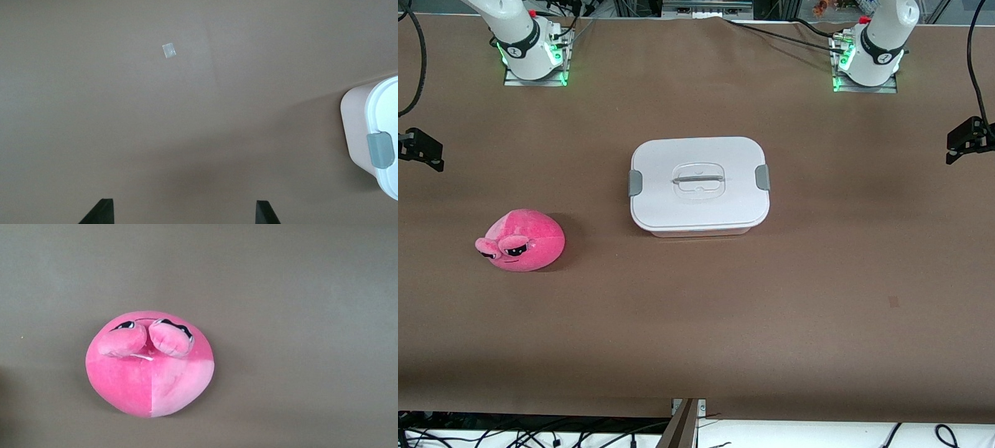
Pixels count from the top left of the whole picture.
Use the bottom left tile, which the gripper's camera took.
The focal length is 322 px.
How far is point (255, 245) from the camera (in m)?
0.528
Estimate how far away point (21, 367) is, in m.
0.548
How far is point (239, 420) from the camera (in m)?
0.566
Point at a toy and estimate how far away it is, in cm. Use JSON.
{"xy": [149, 365], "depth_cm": 42.4}
